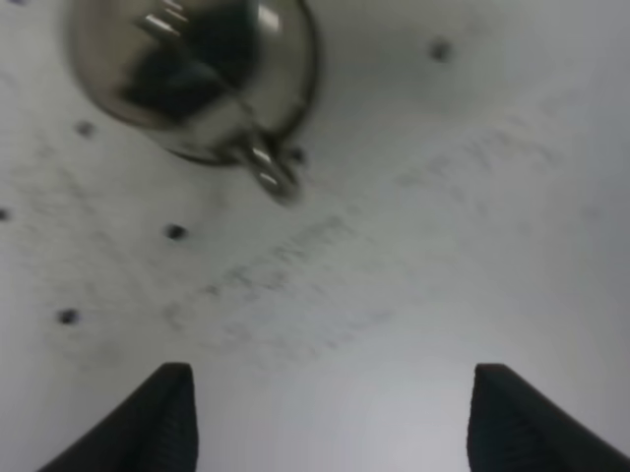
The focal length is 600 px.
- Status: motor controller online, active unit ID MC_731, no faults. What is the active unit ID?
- MC_731
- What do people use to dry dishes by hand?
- A dish towel
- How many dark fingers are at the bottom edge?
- There are two dark fingers at the bottom edge.
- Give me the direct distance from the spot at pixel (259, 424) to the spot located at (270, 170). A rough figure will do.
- ~13cm.
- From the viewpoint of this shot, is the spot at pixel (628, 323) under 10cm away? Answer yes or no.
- No.
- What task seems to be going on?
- The gripper seems to be reaching toward a shiny metal object.
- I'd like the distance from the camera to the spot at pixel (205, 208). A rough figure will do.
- ~29cm.
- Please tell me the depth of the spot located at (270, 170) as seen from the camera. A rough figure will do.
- ~29cm.
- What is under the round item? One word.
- Surface
